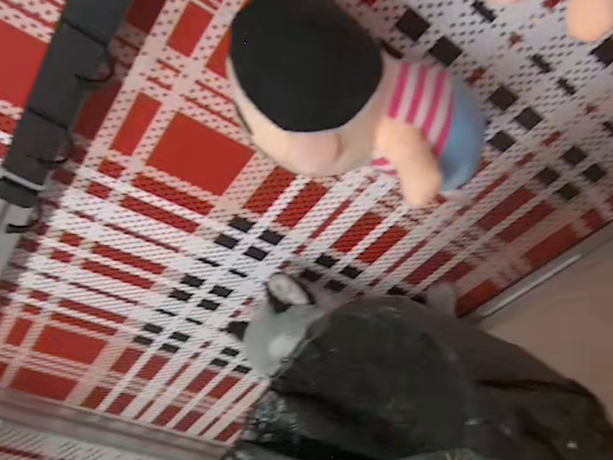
distance from camera to the spot at pixel (x=71, y=55) - 41 centimeters
d(the spot at pixel (x=576, y=273), the spot at pixel (x=71, y=55)) - 46 centimeters
deeper object, the spot at pixel (x=74, y=30) vs the spot at pixel (x=456, y=281) - the spot at pixel (x=456, y=281)
the spot at pixel (x=64, y=411) z distance from camera - 90 centimeters
deeper of the spot at pixel (x=329, y=234) and the spot at pixel (x=176, y=361) - the spot at pixel (x=176, y=361)
